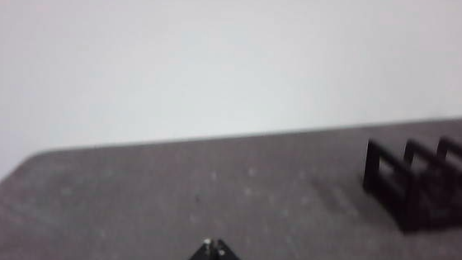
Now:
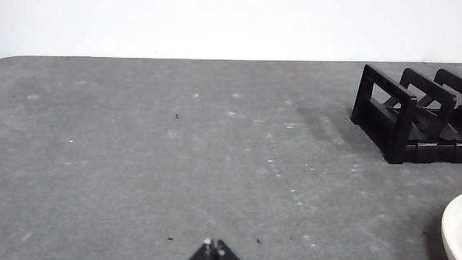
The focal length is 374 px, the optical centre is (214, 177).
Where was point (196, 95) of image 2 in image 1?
[214, 175]
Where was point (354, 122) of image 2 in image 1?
[366, 191]
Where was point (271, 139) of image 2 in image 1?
[287, 216]
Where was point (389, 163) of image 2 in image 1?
[404, 233]
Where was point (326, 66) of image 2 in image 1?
[334, 133]
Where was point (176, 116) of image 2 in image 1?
[197, 199]
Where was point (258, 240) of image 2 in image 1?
out of view
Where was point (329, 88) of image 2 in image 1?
[339, 157]
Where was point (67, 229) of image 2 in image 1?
out of view
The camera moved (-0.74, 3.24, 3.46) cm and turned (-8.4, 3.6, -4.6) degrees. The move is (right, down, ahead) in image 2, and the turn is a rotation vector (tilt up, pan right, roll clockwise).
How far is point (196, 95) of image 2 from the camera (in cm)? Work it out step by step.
Same point in image 1: (214, 175)
Lens distortion: small
Without the rotation = (214, 175) rotated by (8.4, -3.6, 4.6) degrees = (193, 119)
Parallax in y = 119 - 95 = 24 px
Pixels from centre = 119 - 177 = -58 px
Depth = (focal length * move down - pixels from centre * move ahead) / parallax = (374 * 3.24 - (-58) * 3.46) / 24 = (1211.76 - (-200.68)) / 24 = 1412.44 / 24 = 58.9 cm
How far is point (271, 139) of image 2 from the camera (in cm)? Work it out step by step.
Same point in image 1: (287, 216)
Lens distortion: small
Without the rotation = (287, 216) rotated by (8.4, -3.6, 4.6) degrees = (261, 166)
Parallax in y = 166 - 139 = 27 px
Pixels from centre = 166 - 177 = -11 px
Depth = (focal length * move down - pixels from centre * move ahead) / parallax = (374 * 3.24 - (-11) * 3.46) / 27 = (1211.76 - (-38.06)) / 27 = 1249.82 / 27 = 46.3 cm
